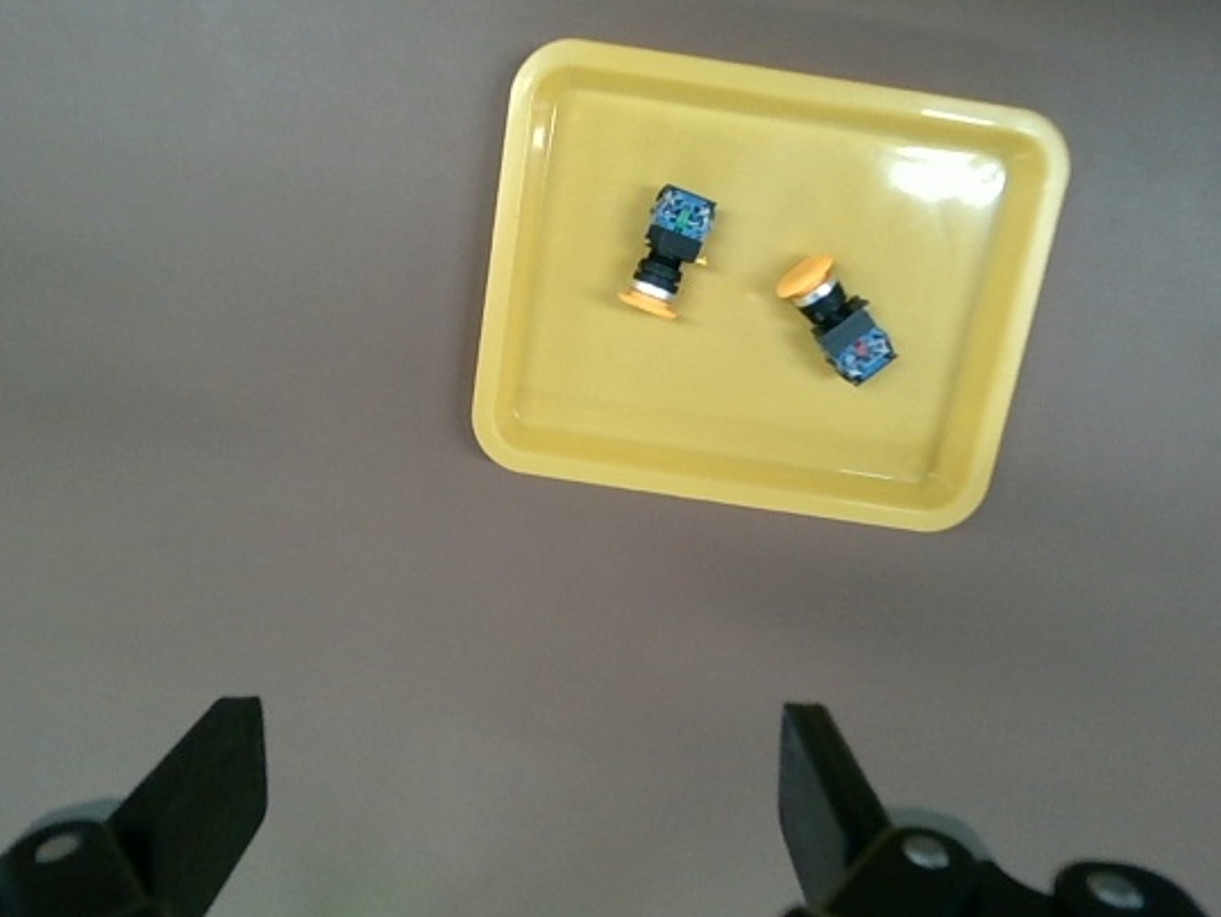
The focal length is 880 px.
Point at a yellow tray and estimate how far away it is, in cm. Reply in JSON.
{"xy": [539, 377], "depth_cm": 58.1}
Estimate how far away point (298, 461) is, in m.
0.597
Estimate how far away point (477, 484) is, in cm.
59.7
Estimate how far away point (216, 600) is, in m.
0.620
